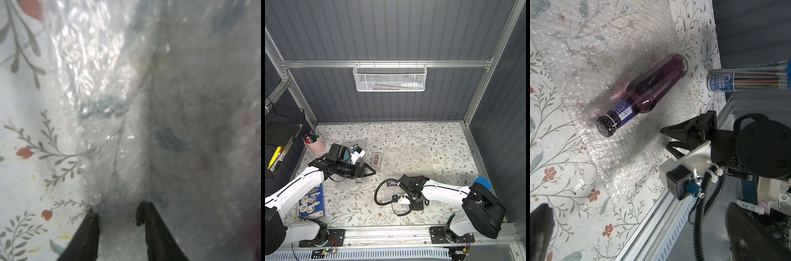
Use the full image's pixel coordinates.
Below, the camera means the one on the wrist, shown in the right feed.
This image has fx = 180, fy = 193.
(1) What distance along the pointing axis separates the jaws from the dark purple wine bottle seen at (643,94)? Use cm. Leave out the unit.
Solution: 17.6
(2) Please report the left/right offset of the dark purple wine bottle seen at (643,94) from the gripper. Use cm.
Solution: right: 0.9
